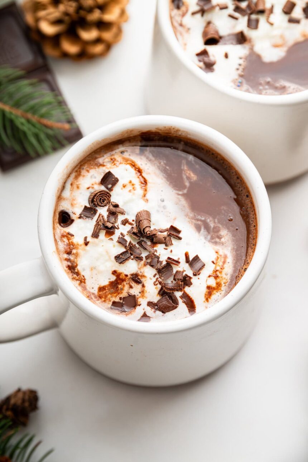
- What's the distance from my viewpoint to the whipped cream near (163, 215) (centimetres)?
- 33.7 cm.
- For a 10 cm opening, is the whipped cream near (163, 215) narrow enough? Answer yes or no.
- Yes.
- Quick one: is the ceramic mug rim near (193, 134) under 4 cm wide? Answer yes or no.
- No.
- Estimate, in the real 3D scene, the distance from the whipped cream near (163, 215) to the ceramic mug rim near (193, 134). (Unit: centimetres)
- 3.5 cm.
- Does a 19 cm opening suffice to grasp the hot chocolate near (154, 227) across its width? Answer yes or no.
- Yes.
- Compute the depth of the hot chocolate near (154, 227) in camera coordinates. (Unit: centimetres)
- 33.2 cm.
